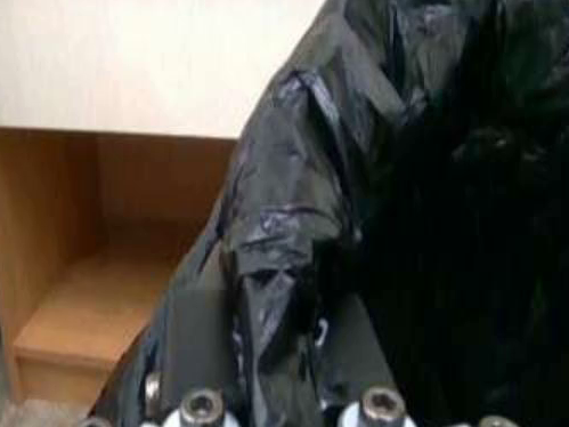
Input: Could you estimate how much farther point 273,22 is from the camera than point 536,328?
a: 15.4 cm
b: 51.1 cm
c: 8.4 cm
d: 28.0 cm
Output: d
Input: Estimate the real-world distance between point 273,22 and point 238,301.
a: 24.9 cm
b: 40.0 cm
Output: b
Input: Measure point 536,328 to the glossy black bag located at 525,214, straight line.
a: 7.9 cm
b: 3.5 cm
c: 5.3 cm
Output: b
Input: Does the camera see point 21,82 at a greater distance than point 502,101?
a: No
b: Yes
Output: b
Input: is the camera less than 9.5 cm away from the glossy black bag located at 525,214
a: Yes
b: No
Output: b
